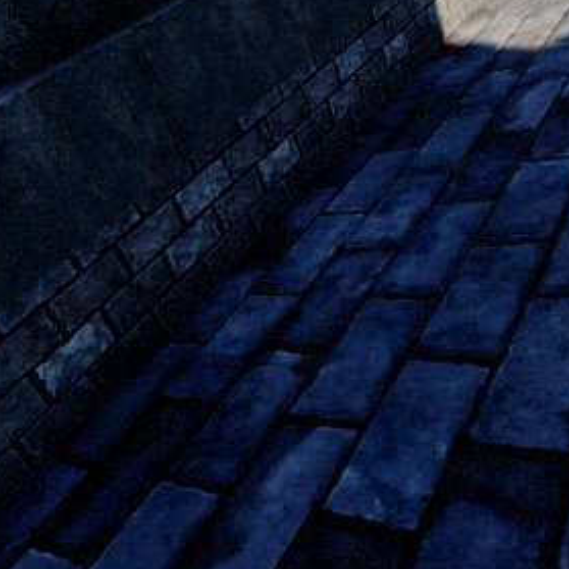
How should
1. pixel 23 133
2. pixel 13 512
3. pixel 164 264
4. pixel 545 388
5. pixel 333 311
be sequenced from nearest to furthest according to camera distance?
pixel 545 388, pixel 13 512, pixel 23 133, pixel 333 311, pixel 164 264

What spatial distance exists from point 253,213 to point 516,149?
1.22m

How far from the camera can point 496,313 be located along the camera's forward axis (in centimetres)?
203

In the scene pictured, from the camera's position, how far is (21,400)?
2.15 m

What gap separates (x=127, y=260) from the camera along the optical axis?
2.54 m

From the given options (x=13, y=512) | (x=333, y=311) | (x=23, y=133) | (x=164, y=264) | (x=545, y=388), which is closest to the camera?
(x=545, y=388)

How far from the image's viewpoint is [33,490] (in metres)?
2.10

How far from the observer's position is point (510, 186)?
2702mm

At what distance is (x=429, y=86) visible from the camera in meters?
4.18

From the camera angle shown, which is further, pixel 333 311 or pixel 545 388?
pixel 333 311

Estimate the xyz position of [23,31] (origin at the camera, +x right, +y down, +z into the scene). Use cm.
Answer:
(-98, -93, 251)

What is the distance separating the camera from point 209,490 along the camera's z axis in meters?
1.79

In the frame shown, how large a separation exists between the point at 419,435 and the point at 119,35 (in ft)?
6.05

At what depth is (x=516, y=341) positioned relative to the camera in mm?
1894

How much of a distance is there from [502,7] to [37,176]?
420 cm

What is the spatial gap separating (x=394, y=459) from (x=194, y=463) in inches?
24.5

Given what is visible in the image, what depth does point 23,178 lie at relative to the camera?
2.18 metres

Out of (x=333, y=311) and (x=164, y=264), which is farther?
(x=164, y=264)

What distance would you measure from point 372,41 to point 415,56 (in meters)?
0.58

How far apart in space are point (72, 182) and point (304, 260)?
3.25 ft

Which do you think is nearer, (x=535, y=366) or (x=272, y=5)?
(x=535, y=366)

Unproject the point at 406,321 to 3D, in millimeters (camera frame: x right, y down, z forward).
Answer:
(400, 131, 2162)

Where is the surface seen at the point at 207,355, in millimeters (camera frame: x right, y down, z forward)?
(-293, 277, 2423)
